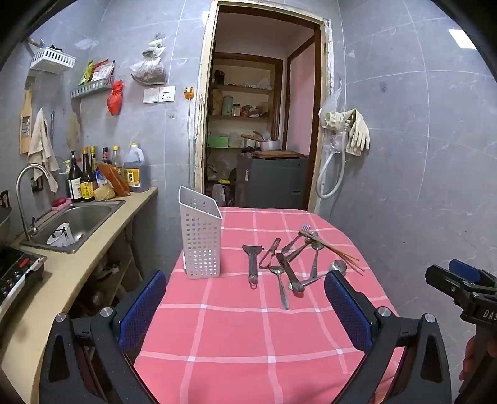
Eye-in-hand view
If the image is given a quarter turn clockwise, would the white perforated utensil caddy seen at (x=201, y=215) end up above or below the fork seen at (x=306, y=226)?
above
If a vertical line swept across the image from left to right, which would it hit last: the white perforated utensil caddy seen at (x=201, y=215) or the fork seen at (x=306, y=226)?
the fork
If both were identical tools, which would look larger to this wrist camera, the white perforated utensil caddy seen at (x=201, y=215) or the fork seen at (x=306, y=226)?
the white perforated utensil caddy
